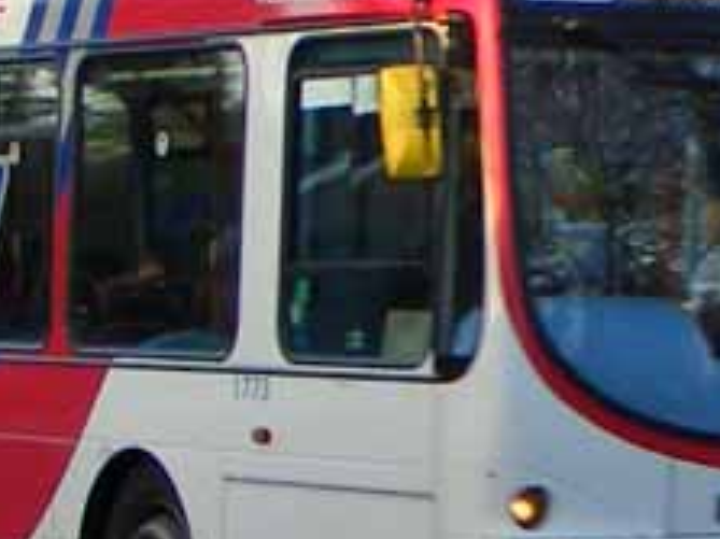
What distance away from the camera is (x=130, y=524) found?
13.1m

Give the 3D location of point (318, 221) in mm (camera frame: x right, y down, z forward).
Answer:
(-150, -173, 11983)

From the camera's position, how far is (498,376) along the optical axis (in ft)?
36.3

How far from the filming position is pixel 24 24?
13835 mm

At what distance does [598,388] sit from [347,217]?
4.06ft

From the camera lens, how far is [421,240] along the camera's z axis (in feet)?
37.5

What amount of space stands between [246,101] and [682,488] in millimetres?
2341

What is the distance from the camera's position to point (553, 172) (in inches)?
442

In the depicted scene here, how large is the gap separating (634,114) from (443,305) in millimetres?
925

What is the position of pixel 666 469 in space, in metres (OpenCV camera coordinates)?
(1.02, 0.66, 11.19)

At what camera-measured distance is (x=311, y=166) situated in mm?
12079

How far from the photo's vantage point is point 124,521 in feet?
42.9

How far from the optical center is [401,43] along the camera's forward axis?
11.6 m

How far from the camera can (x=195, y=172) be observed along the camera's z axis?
12.7 meters

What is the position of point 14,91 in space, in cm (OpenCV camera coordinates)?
(-143, -73, 1387)

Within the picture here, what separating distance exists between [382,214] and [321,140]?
0.53 m
